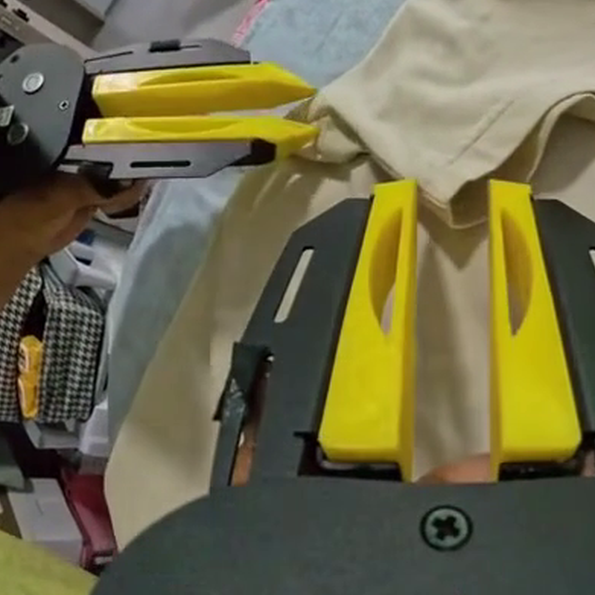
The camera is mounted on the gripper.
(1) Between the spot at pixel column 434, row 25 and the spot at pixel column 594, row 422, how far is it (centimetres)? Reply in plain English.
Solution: The spot at pixel column 434, row 25 lies at a distance from the spot at pixel column 594, row 422 of about 17.9 cm.
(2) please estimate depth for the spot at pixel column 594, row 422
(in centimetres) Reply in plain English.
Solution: The range from the camera to the spot at pixel column 594, row 422 is 5.6 cm.
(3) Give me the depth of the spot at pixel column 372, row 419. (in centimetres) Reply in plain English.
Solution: The distance from the camera to the spot at pixel column 372, row 419 is 7.0 cm.
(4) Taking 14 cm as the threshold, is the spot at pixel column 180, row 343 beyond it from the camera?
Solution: Yes.
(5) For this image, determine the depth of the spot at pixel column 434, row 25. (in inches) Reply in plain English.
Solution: The spot at pixel column 434, row 25 appears at a camera distance of 6.2 in.
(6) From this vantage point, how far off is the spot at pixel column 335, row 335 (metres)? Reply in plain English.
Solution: In this image, the depth of the spot at pixel column 335, row 335 is roughly 0.083 m.
